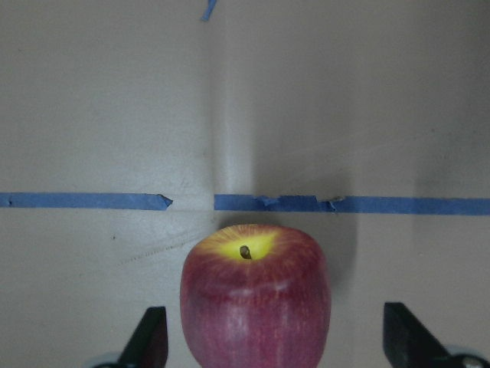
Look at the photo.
Query: Compute the distance between the fingertips and the apple. Report lengths in metres.
Result: 0.021 m
